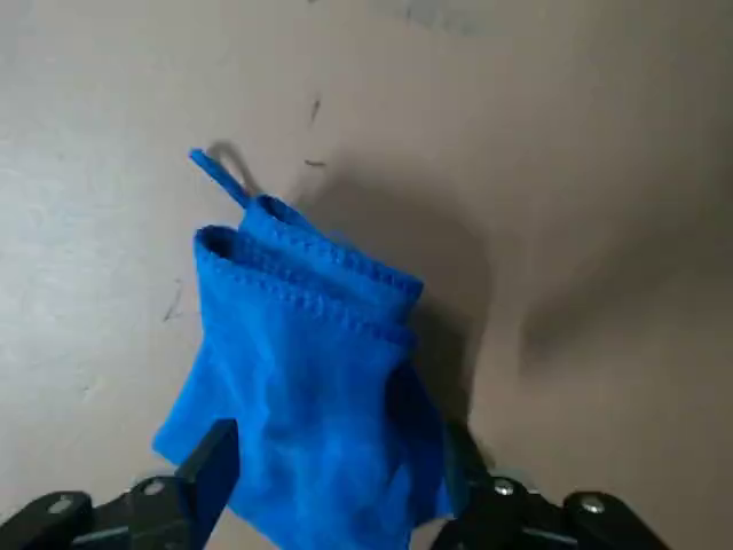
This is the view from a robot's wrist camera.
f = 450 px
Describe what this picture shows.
A folded blue cloth with stitched edges and a small loop sits between two black gripper fingers above a plain light brown surface.

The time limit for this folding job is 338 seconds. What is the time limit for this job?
The time limit is 338 seconds.

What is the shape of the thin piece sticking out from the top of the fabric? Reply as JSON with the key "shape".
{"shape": "narrow loop"}

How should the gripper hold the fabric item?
Pinch the folded layers together gently.

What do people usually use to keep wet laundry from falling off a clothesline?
Clothes pegs

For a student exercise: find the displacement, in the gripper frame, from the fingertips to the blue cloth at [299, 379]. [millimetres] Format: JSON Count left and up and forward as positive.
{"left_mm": 13, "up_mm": 24, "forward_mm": -14}

